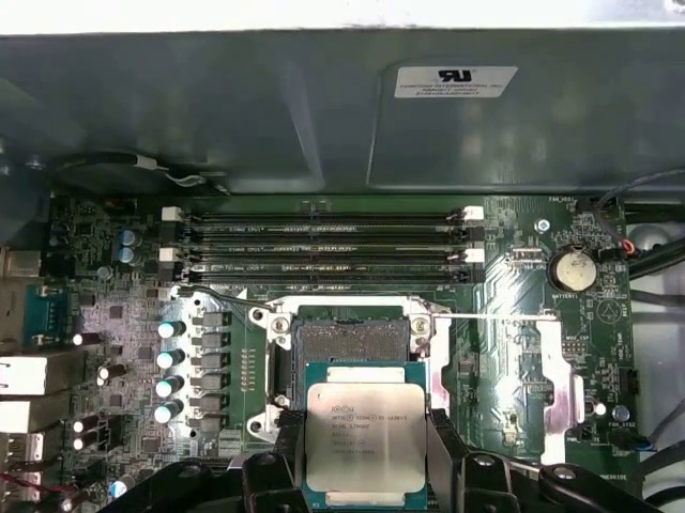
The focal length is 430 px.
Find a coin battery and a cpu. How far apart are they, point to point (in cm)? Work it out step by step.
Coin battery: at (569, 270), depth ≈ 21.1 cm
Cpu: at (364, 436), depth ≈ 15.1 cm
Difference in the image plane ≈ 12.1 cm
Depth difference = 21.1 - 15.1 = 6.0 cm
Total distance = sqrt(difference in the image plane^2 + depth difference^2) = sqrt(12.1^2 + 6.0^2) = 13.5 cm
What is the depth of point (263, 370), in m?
0.215
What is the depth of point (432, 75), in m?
0.109
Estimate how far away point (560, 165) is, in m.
0.181
